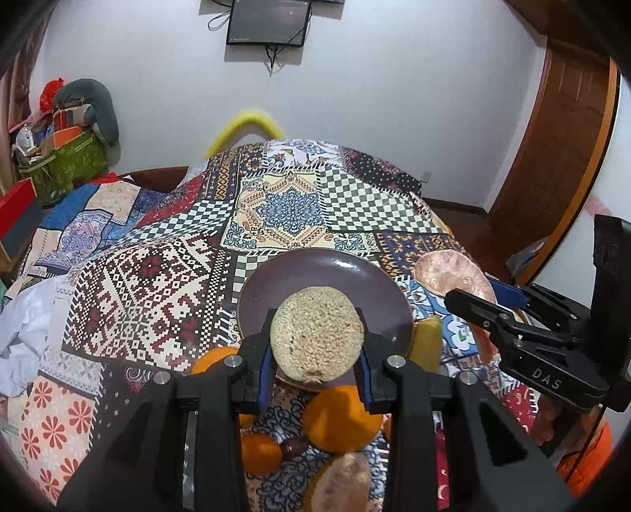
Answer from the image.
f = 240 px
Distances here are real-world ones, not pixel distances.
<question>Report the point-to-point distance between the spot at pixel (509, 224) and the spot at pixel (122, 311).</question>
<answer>7.8 feet.</answer>
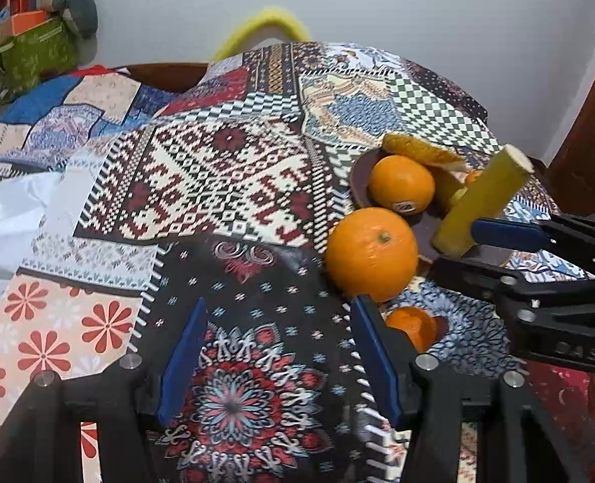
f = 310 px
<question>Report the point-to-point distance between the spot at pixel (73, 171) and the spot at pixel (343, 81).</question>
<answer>1.6 feet.</answer>
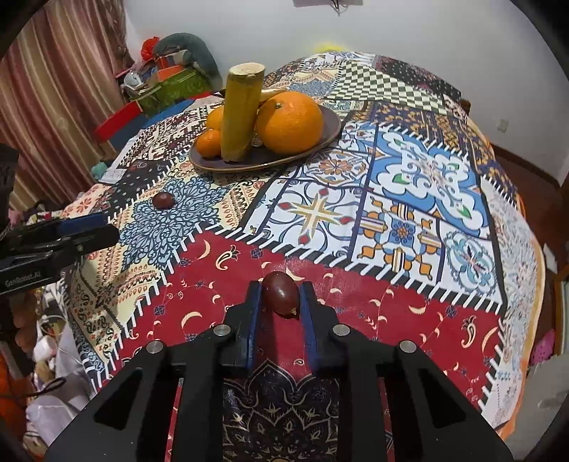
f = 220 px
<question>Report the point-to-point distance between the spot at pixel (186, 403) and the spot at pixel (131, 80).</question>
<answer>7.0 feet.</answer>
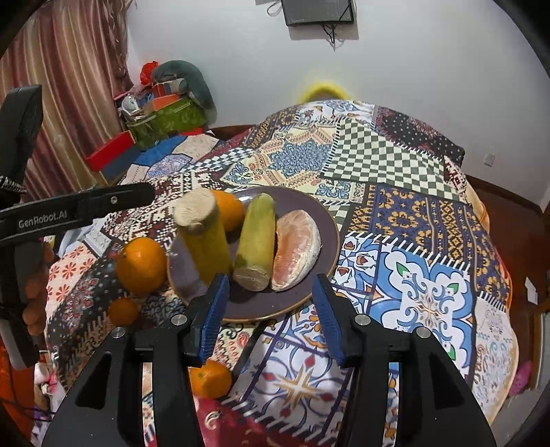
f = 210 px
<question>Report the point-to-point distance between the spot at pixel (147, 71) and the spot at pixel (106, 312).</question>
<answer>6.9 feet.</answer>
